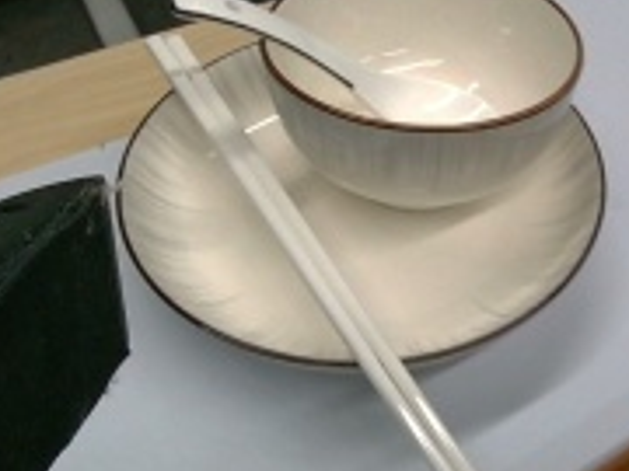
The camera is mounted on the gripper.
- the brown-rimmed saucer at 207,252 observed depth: 29.1 cm
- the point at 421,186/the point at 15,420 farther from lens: The point at 421,186
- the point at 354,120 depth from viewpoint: 23.8 cm
